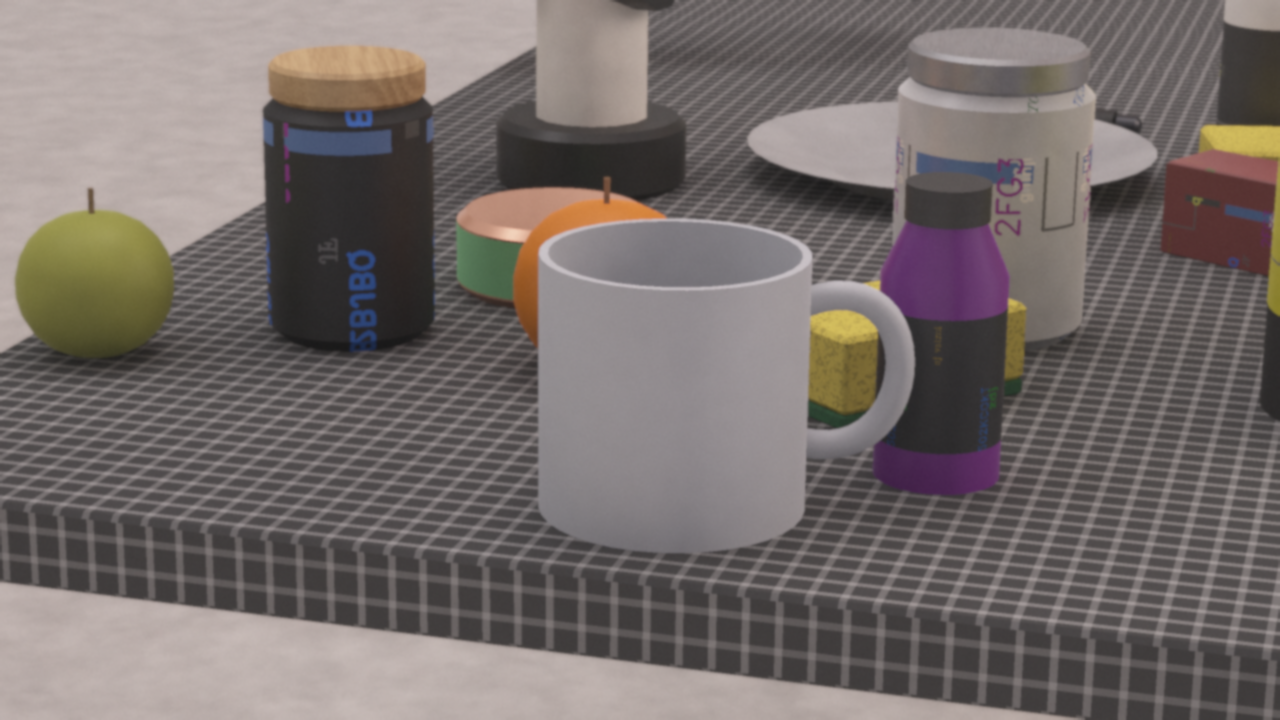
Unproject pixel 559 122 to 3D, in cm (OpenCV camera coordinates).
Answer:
(-4.0, -11.7, 136.6)

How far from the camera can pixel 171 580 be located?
0.935 m

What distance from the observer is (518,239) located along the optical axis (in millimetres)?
1167

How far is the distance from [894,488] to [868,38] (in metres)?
0.852

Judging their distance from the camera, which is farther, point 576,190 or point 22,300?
point 576,190

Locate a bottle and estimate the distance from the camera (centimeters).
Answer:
(948, 338), 94.8 centimeters

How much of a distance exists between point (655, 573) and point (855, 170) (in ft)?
1.830

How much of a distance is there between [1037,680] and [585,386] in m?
0.174

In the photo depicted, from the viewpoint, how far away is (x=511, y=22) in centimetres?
561.4

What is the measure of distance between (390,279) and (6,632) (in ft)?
5.194

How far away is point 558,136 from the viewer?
134.8 centimetres

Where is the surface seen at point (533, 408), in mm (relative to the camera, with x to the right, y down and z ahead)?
(-40, 18, 1051)

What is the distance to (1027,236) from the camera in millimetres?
1108

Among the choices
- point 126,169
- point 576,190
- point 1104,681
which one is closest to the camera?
point 1104,681

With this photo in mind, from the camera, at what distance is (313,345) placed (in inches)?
44.00

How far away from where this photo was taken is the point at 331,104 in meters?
1.084

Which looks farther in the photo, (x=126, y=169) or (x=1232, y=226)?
(x=126, y=169)

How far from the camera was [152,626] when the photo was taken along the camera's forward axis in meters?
2.603
